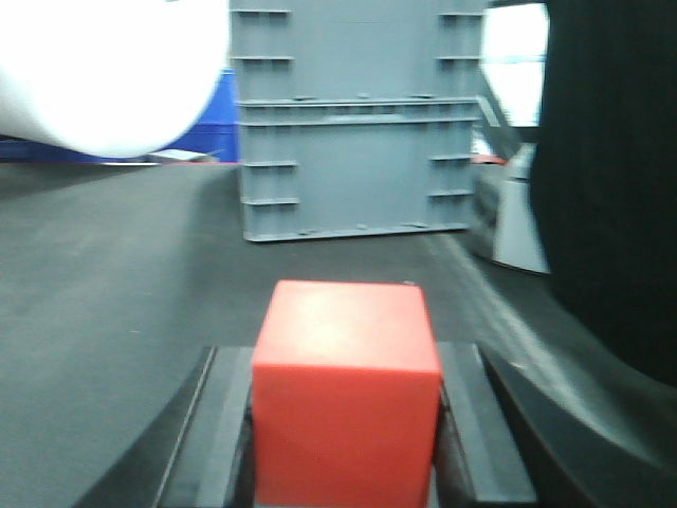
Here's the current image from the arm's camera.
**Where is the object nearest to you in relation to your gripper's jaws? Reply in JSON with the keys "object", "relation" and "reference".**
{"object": "red block", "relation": "between", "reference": "gripper jaws"}

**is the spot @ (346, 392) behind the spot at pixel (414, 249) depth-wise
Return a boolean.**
False

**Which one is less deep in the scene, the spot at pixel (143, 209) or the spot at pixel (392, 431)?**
spot at pixel (392, 431)

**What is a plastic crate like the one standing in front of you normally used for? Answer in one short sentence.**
It is used for storing and carrying things.

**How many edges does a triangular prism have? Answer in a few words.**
Nine edges

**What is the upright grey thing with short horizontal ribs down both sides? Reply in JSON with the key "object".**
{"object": "plastic crate"}

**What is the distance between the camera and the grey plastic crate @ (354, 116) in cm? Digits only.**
84.0

